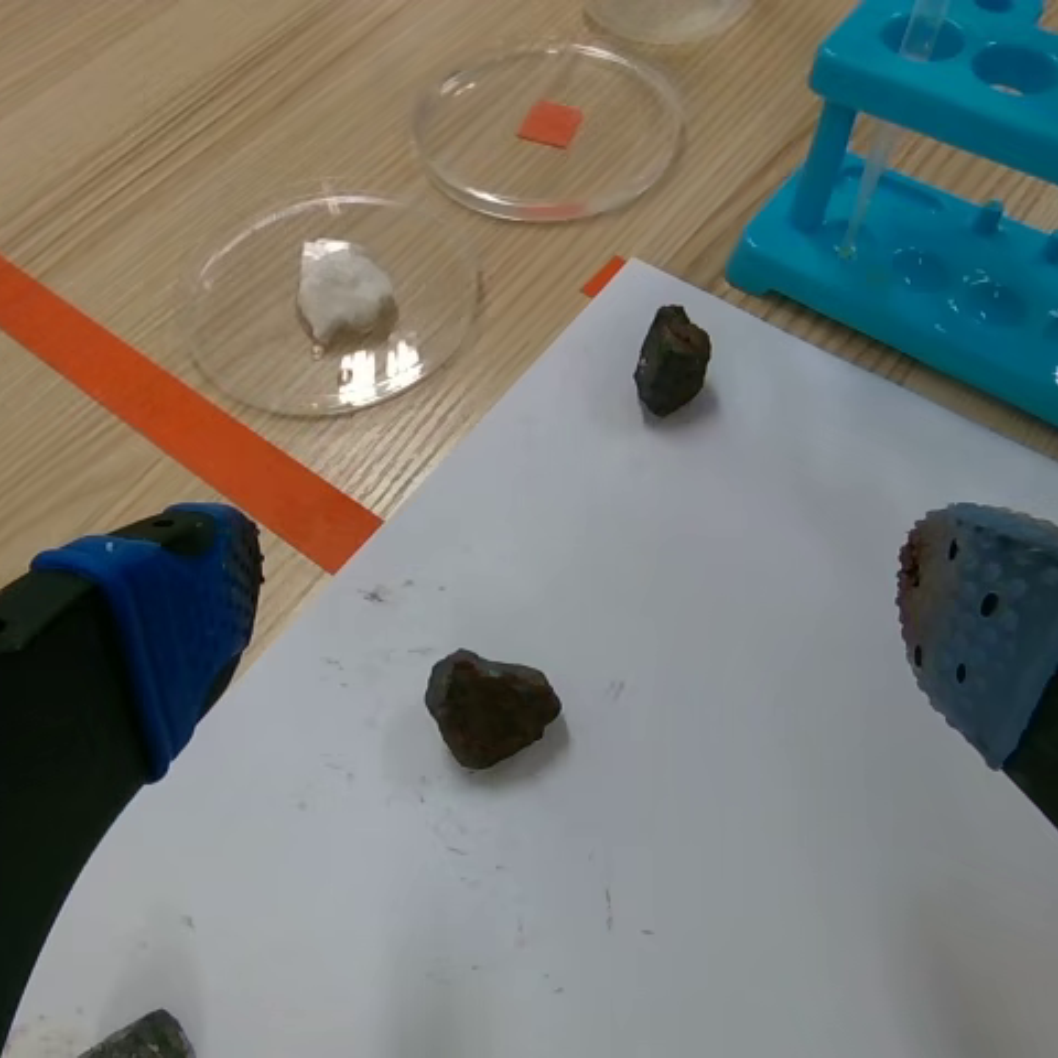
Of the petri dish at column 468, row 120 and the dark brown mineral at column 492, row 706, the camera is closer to the dark brown mineral.
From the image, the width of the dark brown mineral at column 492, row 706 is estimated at 2.4 centimetres.
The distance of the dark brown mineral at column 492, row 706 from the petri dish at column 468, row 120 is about 22.3 centimetres.
